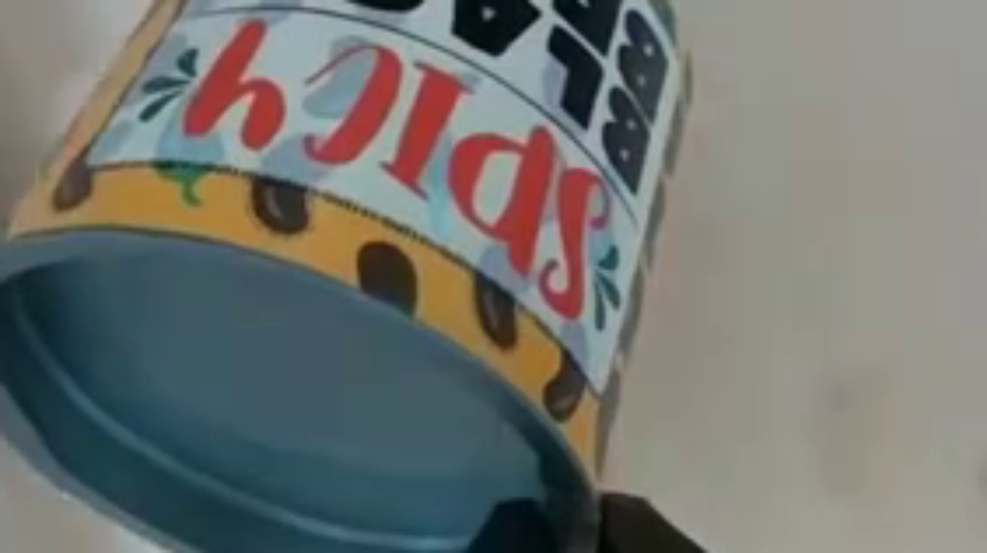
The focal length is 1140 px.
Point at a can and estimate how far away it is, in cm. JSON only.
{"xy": [250, 400], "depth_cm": 11.9}
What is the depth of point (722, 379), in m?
0.213
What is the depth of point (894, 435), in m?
0.213
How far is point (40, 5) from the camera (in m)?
0.208
